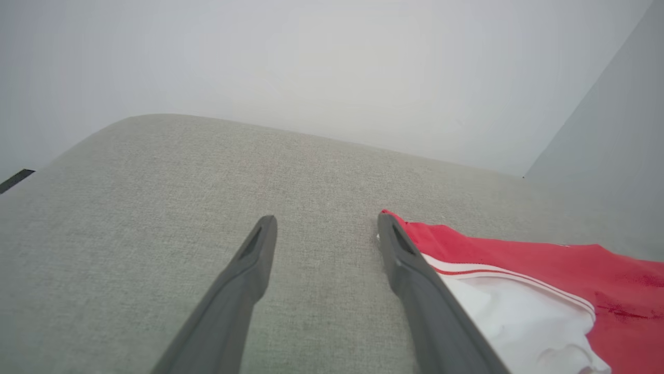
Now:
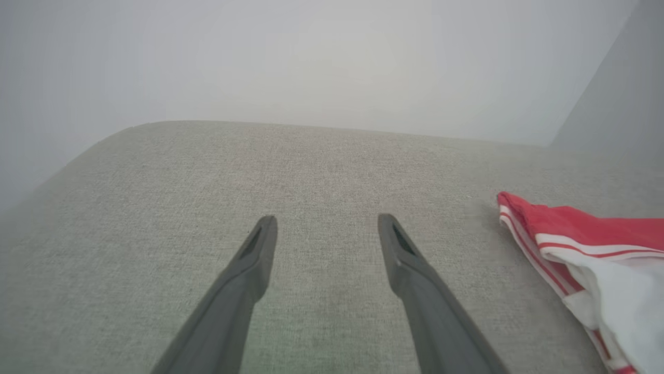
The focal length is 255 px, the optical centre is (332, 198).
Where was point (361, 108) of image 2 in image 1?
[357, 121]
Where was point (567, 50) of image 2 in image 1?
[548, 92]
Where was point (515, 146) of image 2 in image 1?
[491, 175]
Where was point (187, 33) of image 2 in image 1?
[201, 31]
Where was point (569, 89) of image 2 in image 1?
[546, 126]
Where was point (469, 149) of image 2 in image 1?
[449, 174]
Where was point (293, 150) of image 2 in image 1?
[294, 158]
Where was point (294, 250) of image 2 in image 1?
[292, 249]
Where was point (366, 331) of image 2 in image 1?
[347, 321]
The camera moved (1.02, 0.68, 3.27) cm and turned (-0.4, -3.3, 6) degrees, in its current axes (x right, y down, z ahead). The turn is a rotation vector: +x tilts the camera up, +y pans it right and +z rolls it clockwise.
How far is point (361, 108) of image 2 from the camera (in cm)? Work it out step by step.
Same point in image 1: (357, 121)
Lens distortion: small
With the camera's turn undone = (357, 121) rotated by (0.4, 3.3, -6) degrees = (364, 116)
Disparity in y = 116 - 108 = 8 px, too small to triangulate
Depth ~ 55.4 cm
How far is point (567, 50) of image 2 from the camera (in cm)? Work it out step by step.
Same point in image 1: (548, 92)
Lens distortion: too large to triangulate
Depth ~ 48.9 cm
